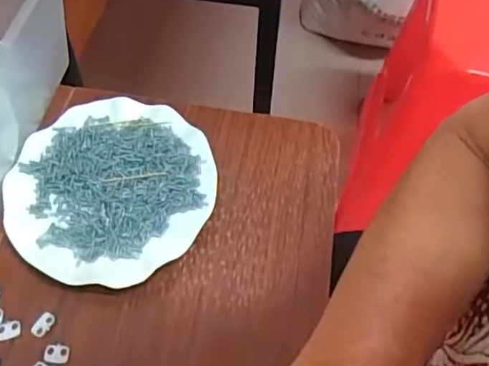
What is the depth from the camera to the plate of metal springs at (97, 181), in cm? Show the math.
Opposite edges: (2, 189), (218, 189)
Actual size across the line of sight ≈ 19.6 cm
Apparent size = 218 - 2 = 216 px
Focal length ≈ 540 px
Depth = focal length * actual size / apparent size = 540 * 19.6 / 216 = 49.0 cm
